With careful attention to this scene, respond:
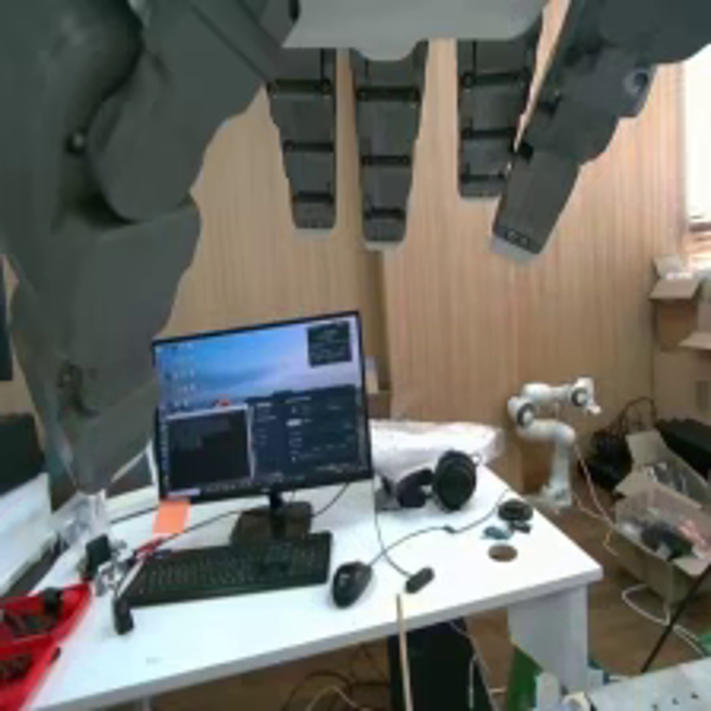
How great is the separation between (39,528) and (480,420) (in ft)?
7.677

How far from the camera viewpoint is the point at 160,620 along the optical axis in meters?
0.838

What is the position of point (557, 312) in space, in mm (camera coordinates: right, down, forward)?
(1326, -211, 2921)

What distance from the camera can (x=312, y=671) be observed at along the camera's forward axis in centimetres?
177.3

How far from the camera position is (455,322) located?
2754mm

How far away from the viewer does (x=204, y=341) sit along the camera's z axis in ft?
3.637

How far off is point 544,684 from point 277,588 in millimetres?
725

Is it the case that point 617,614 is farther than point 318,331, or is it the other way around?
point 617,614

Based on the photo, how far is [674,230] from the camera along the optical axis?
3.034 meters

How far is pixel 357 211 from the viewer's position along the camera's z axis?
284.9cm

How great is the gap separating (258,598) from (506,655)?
4.356ft

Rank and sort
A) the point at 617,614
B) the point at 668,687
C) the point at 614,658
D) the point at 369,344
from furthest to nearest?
the point at 369,344, the point at 617,614, the point at 614,658, the point at 668,687

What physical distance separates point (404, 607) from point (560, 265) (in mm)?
2586

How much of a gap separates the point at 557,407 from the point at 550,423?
371 mm

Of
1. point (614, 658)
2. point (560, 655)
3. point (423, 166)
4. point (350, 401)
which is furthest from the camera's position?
point (423, 166)

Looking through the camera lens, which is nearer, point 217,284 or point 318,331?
point 318,331

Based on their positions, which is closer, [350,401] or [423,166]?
[350,401]

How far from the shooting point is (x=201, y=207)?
8.944 ft

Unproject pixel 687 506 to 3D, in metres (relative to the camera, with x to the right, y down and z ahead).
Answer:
(1.505, 0.528, 1.985)

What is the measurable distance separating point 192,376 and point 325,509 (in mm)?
435

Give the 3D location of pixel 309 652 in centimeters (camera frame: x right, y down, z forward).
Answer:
(-8.7, 38.4, 73.9)

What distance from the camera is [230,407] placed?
1099 mm

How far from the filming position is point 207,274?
2.751m
